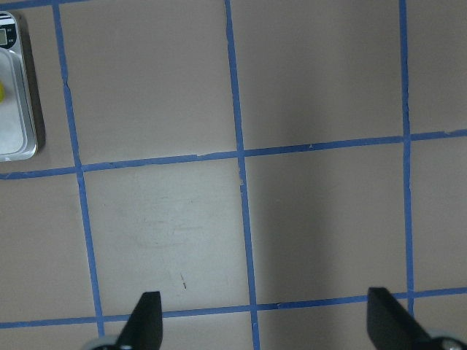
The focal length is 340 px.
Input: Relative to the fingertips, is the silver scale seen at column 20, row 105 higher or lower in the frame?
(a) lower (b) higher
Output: b
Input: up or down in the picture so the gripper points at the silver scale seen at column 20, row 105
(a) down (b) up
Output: b
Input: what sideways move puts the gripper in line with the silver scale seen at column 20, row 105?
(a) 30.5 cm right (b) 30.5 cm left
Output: b
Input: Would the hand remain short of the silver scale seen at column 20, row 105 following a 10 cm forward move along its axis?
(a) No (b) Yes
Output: b
